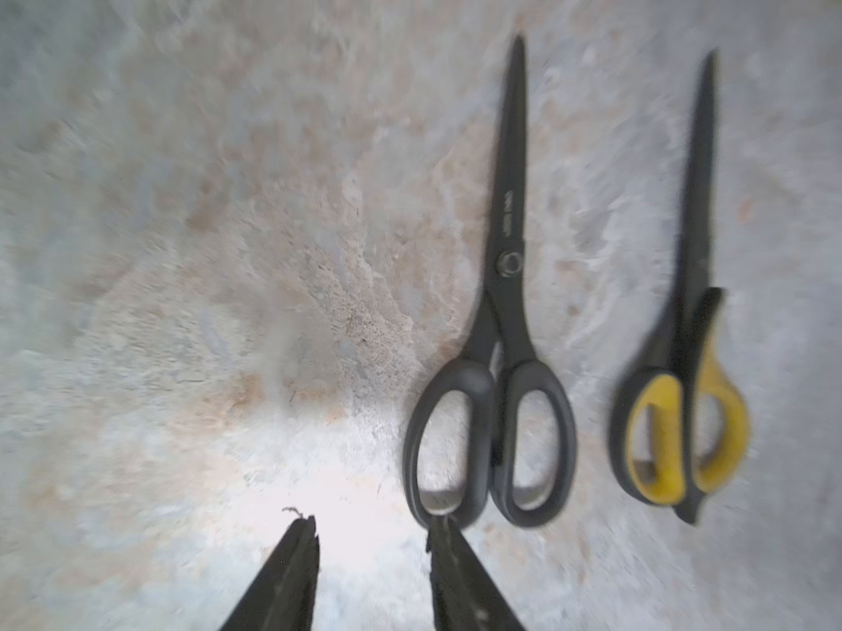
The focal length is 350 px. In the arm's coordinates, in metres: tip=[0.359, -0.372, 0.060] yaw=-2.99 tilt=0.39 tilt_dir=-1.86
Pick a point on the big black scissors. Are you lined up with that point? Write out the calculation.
Big black scissors: at (500, 323)
Spot straight below the gripper: (359, 461)
Error right in the picture ≈ 0.053 m
Error up in the picture ≈ 0.048 m
Picture right, in the arm's axes = (cos(yaw), sin(yaw)) = (cos(-2.99), sin(-2.99)) = (-0.989, -0.151)
Picture up, in the arm's axes = (-sin(yaw), cos(yaw)) = (0.151, -0.989)
Move = error right · picture right + error up · picture up = 0.053 · (-0.989, -0.151) + 0.048 · (0.151, -0.989) = (-0.045, -0.055) m
New position = tip + move = (0.359, -0.372) + (-0.045, -0.055) = (0.314, -0.427) m
Distance to move = √((-0.045)² + (-0.055)²) = 0.071 m
Lined up (within 0.02 m)? 0.071 ≥ 0.02, so no
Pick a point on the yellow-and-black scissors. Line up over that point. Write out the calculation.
Yellow-and-black scissors: at (679, 373)
Spot straight below the gripper: (359, 461)
Error right in the picture ≈ 0.131 m
Error up in the picture ≈ 0.027 m
Picture right, in the arm's axes = (cos(yaw), sin(yaw)) = (cos(-2.99), sin(-2.99)) = (-0.989, -0.151)
Picture up, in the arm's axes = (-sin(yaw), cos(yaw)) = (0.151, -0.989)
Move = error right · picture right + error up · picture up = 0.131 · (-0.989, -0.151) + 0.027 · (0.151, -0.989) = (-0.125, -0.046) m
New position = tip + move = (0.359, -0.372) + (-0.125, -0.046) = (0.234, -0.418) m
Distance to move = √((-0.125)² + (-0.046)²) = 0.133 m
Lined up already (within 0.02 m)? 0.133 ≥ 0.02, so no
